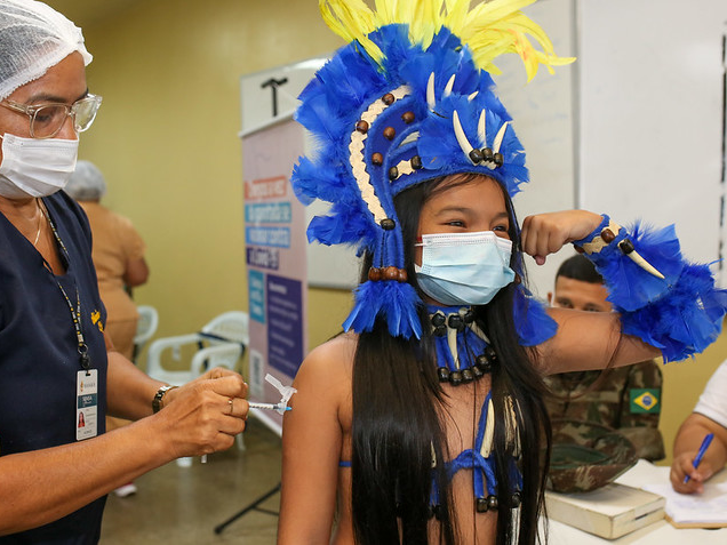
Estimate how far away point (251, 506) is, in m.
3.568
